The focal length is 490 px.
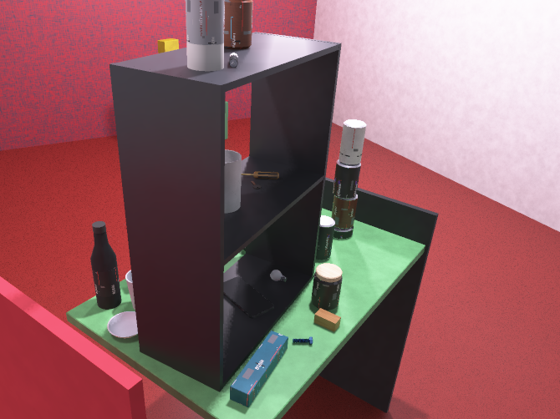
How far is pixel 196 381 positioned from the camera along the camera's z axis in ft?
3.34

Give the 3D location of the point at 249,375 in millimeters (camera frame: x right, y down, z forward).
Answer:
(-63, 344, 996)

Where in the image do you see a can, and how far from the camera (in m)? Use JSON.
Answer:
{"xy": [346, 180], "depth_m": 1.477}

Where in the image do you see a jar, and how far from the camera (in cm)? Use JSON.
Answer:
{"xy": [237, 18], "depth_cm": 92.0}

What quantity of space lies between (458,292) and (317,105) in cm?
191.5

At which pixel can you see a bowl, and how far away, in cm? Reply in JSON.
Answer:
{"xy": [123, 325], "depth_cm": 114.8}

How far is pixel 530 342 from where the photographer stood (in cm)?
237.7

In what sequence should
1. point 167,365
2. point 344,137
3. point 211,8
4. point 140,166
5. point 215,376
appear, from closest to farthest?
point 211,8, point 140,166, point 215,376, point 167,365, point 344,137

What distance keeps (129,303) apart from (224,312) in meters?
0.25

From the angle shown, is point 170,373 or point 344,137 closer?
point 170,373

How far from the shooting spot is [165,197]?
0.84 metres

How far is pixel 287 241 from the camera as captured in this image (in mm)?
1355

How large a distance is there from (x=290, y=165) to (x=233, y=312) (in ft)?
1.31

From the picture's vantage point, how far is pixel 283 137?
1228mm

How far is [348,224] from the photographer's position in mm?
1554

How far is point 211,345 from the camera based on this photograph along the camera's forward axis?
0.95m

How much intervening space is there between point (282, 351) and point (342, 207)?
57.9cm

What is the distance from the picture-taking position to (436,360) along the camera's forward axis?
222.7cm

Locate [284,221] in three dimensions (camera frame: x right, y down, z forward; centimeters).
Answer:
(1.2, 3.3, 133.2)

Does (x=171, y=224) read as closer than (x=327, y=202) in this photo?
Yes
